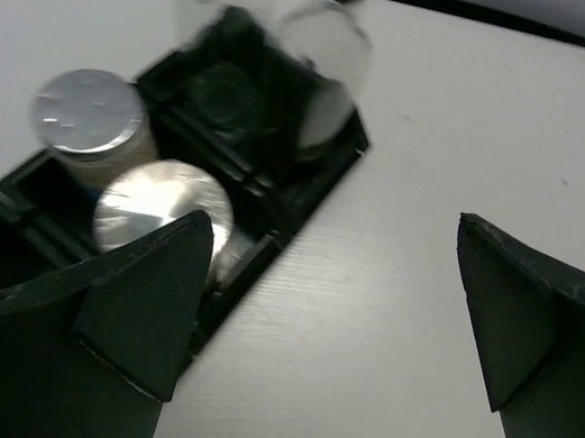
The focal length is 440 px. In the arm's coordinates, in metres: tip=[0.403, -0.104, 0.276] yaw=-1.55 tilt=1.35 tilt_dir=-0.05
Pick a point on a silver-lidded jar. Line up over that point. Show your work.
Silver-lidded jar: at (89, 112)
Spot straight below the gripper: (255, 320)
Gap right in the image ≈ -0.120 m
Gap up in the image ≈ 0.092 m
Image right, in the arm's axes = (cos(yaw), sin(yaw)) = (cos(-1.55), sin(-1.55)) = (0.021, -1.000)
Image up, in the arm's axes = (-sin(yaw), cos(yaw)) = (1.000, 0.021)
Move = gap right × image right + gap up × image up = -0.120 × (0.021, -1.000) + 0.092 × (1.000, 0.021) = (0.089, 0.122) m
Target = tip + move = (0.403, -0.104) + (0.089, 0.122) = (0.492, 0.018) m
Distance to move = √(0.089² + 0.122²) = 0.151 m
Lined up to begin with (within 0.02 m)? 0.151 ≥ 0.02, so no
